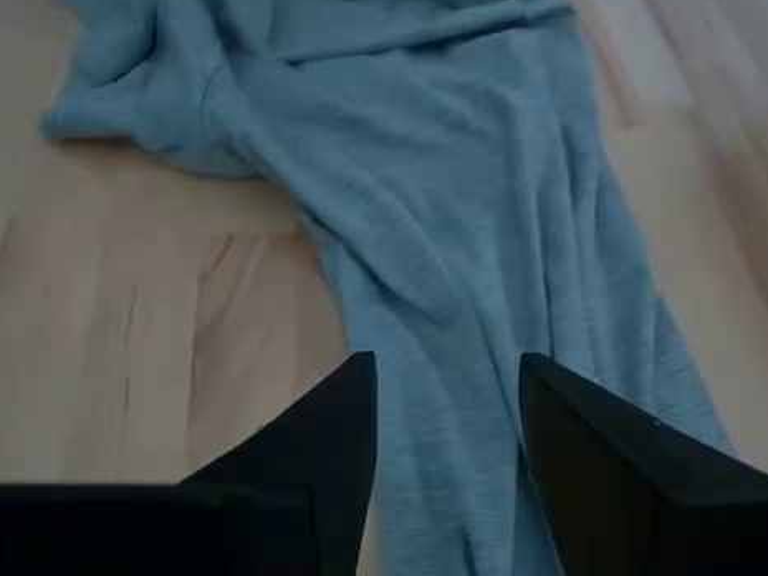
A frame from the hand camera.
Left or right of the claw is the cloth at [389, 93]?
Going by the photo, left.

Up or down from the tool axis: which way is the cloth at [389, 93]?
Go up.

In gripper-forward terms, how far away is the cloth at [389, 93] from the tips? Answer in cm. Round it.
I'd say 25cm.

